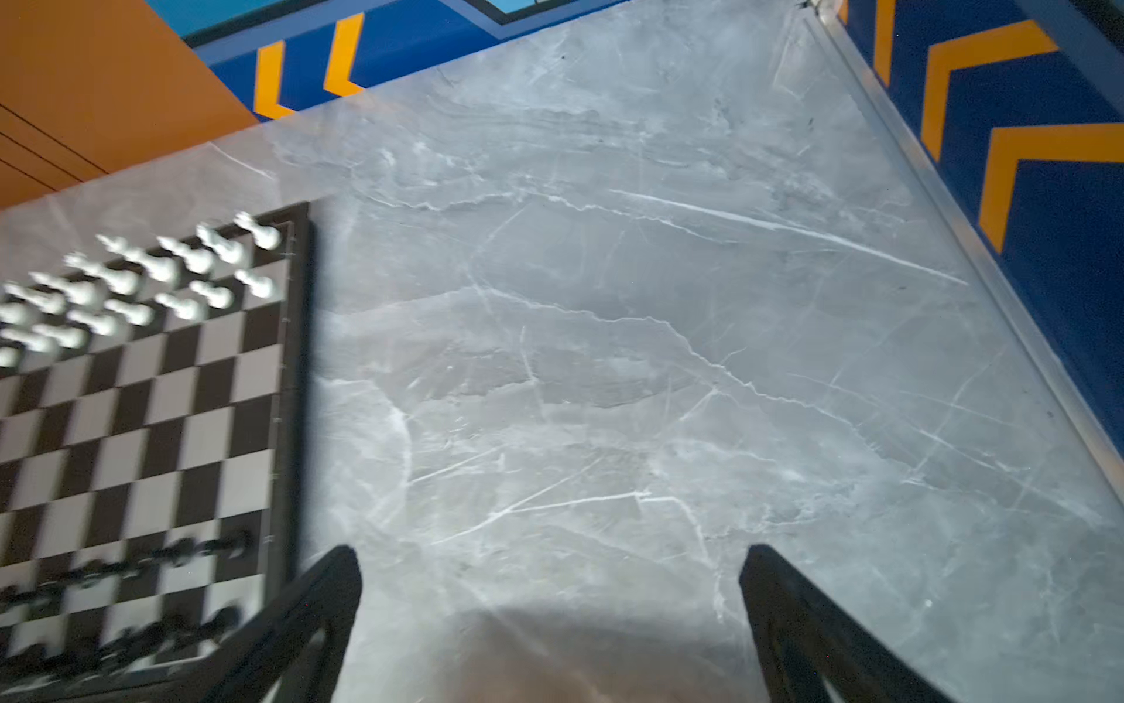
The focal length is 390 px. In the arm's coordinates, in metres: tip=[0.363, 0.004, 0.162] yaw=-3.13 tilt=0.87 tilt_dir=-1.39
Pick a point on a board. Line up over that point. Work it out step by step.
Board: pixel (154, 423)
Where the gripper would land: (594, 533)
Offset right in the image ~ -0.319 m
Offset up in the image ~ 0.068 m
Image right, in the arm's axes = (cos(yaw), sin(yaw)) = (cos(-3.13), sin(-3.13)) = (-1.000, -0.012)
Image up, in the arm's axes = (-sin(yaw), cos(yaw)) = (0.012, -1.000)
Move = offset right * image right + offset up * image up = -0.319 * (-1.000, -0.012) + 0.068 * (0.012, -1.000) = (0.320, -0.064) m
Target = tip + move = (0.363, 0.004) + (0.320, -0.064) = (0.683, -0.060) m
Distance to move = sqrt(0.320**2 + (-0.064)**2) = 0.326 m
Already lined up (within 0.02 m)? 0.326 >= 0.02, so no
